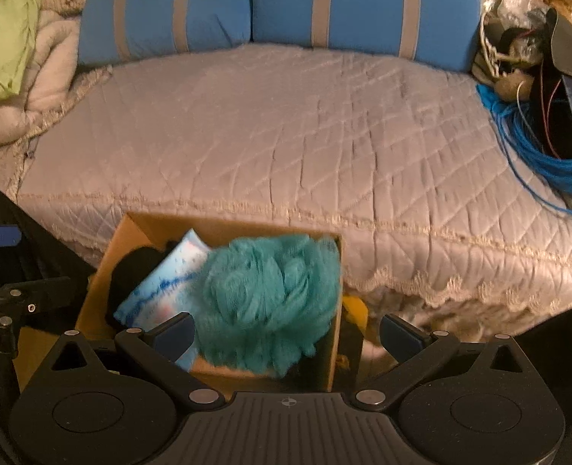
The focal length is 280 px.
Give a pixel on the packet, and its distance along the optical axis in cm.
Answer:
(159, 291), 22.9 cm

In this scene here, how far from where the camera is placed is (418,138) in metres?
0.388

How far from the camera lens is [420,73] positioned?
52.0 cm

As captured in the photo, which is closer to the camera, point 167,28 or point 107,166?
point 107,166

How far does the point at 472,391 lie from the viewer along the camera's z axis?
49 mm

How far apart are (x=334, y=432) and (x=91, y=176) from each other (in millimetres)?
507

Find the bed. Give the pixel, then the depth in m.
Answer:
[292,134], 0.401 m

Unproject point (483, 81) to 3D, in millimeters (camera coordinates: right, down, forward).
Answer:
(486, -382, 504)

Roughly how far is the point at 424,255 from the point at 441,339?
26.1 centimetres

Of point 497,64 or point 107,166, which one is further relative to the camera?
point 497,64

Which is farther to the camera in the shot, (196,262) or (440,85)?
(440,85)

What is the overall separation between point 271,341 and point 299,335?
2.1 cm

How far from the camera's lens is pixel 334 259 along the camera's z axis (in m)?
0.209

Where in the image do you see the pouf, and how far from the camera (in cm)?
[269,287], 18.5 cm

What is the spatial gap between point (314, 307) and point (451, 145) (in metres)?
0.361

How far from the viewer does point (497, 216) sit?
31.0 cm

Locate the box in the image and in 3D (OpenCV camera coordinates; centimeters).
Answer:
(148, 230), at (-17.3, -0.4, 32.9)

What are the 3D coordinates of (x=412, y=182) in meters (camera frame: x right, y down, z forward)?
(0.163, -0.067, 0.339)

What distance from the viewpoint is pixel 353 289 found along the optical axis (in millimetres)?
355

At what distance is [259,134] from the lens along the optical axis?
41.0 cm

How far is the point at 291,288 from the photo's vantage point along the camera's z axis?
193mm
